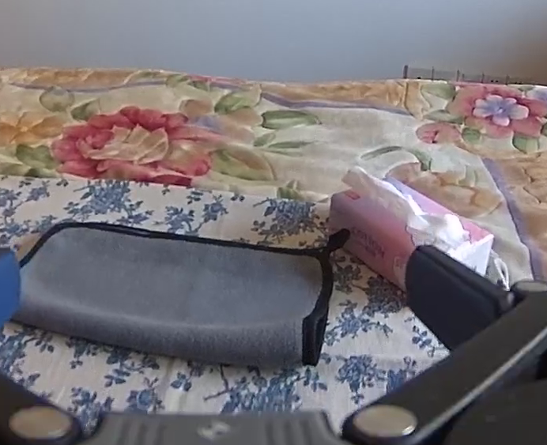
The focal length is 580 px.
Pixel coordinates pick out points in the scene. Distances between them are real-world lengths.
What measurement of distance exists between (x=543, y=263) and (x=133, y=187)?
510 millimetres

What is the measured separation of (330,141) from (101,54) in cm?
125.0

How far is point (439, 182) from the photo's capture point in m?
0.798

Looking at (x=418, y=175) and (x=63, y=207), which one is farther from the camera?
(x=418, y=175)

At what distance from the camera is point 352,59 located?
180.2 cm

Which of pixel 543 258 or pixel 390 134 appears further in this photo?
pixel 390 134

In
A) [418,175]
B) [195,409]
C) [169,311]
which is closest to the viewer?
[195,409]

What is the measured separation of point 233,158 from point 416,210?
38.7 centimetres

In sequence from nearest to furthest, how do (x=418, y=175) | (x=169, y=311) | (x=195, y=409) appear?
1. (x=195, y=409)
2. (x=169, y=311)
3. (x=418, y=175)

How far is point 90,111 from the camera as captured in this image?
0.982 metres

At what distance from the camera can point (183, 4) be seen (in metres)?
1.763

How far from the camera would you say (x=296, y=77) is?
1.853 m

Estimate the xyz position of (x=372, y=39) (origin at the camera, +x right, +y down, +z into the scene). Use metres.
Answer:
(0.319, -0.563, 1.760)

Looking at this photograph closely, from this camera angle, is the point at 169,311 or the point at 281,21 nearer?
the point at 169,311

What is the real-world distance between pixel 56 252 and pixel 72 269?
3.5 centimetres

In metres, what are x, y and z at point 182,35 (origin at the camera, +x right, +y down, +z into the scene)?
(-0.292, -0.603, 1.819)

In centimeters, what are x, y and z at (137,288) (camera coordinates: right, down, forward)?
(-12.5, 6.4, 53.6)

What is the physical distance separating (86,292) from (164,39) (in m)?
1.481

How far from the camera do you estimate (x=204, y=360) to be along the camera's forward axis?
46.5 centimetres

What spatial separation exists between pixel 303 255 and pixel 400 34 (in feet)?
4.399

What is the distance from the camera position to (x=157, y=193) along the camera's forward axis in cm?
71.8

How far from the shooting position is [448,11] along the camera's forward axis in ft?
5.527

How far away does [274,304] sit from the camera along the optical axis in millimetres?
527
